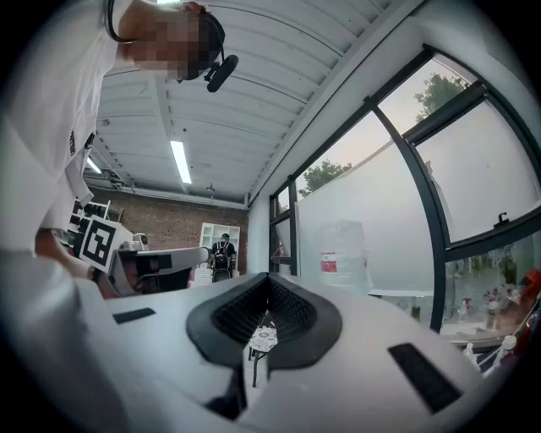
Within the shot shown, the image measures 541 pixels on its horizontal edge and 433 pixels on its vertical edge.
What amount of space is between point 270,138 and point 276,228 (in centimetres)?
179.8

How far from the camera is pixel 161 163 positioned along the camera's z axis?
2.178m

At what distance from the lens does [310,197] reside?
180.9cm

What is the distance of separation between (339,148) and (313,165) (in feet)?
1.686

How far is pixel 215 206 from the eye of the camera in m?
3.571

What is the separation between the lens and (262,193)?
3.062m

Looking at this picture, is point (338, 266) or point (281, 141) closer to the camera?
point (338, 266)

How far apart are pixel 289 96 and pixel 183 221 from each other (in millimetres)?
3606

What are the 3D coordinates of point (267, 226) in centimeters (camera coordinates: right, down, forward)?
(-8.1, 31.5, 285.3)

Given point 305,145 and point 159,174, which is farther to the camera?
point 159,174

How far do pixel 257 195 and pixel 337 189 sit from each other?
88.34 inches

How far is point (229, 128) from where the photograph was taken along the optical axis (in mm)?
1654

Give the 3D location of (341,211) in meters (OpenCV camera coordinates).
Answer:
(0.758, -0.004, 1.268)

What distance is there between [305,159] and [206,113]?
159.5cm

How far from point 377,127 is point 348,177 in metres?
0.597

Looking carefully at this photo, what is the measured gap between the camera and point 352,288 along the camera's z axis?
0.486 metres

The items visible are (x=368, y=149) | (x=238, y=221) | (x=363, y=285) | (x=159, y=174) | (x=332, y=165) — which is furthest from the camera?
(x=238, y=221)

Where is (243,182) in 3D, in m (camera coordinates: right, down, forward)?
(-0.691, -0.738, 3.061)

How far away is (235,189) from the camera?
3398 mm

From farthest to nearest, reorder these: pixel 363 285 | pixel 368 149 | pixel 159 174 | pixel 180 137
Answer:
1. pixel 159 174
2. pixel 180 137
3. pixel 368 149
4. pixel 363 285

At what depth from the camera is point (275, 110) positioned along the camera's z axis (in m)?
1.405

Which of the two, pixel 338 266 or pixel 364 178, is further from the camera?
pixel 364 178

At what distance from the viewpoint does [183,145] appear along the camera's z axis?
4.698 ft
